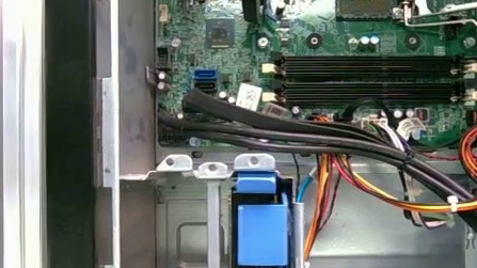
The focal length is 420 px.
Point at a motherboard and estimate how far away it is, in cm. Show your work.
Location: (281, 18)
Edge pixels: (158, 29), (476, 29)
Size in pixels = 476 - 158 = 318 px
Actual size ~ 24.1 cm
Distance = focal length * actual size / size in pixels = 420 * 24.1 / 318 = 31.8 cm
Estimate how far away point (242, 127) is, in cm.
25.4
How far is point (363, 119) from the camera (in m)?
0.302
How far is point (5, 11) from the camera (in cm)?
33.8
